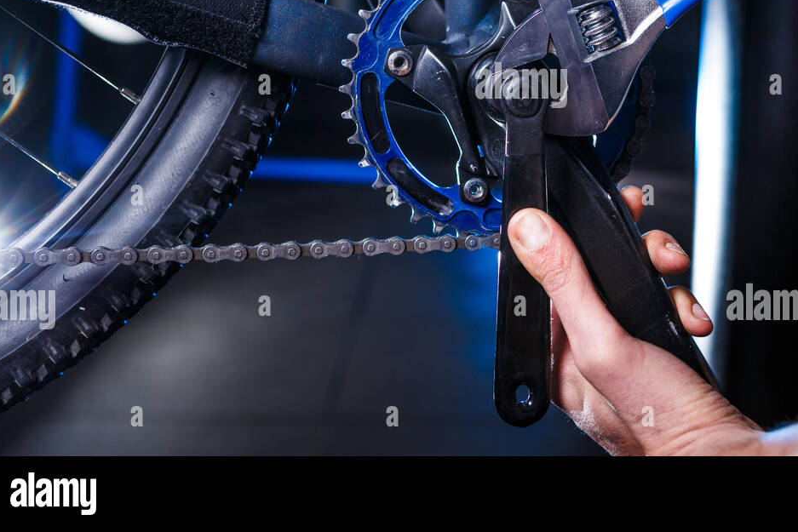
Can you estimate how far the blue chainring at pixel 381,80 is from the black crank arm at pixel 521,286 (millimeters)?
Somewhere around 144 mm.

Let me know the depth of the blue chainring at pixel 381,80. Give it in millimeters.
The depth is 769 mm.

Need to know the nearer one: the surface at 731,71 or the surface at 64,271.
The surface at 64,271 sits closer.

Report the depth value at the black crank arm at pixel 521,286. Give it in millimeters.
Looks like 758 mm.

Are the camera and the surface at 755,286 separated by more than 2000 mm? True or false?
False

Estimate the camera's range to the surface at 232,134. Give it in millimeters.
I'd estimate 810 mm.

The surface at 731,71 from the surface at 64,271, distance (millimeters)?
About 518 mm.

